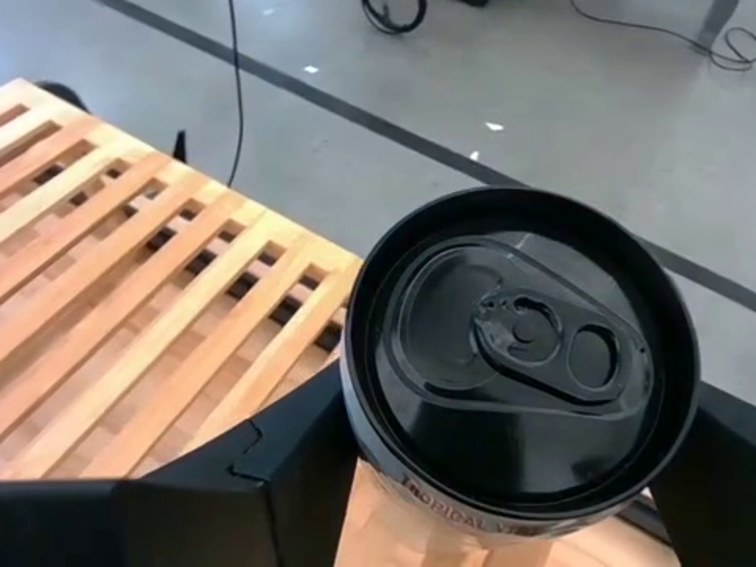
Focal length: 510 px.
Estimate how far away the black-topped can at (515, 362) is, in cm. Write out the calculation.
True size ≈ 5.7 cm
Edges: (342, 362), (696, 362)
Apparent size = 696 − 342 = 354 px
Distance = focal length × true size ÷ apparent size = 510 × 5.7 ÷ 354 = 8.2 cm
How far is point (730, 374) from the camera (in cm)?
143.2
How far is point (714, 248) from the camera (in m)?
1.674
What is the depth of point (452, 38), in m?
2.104
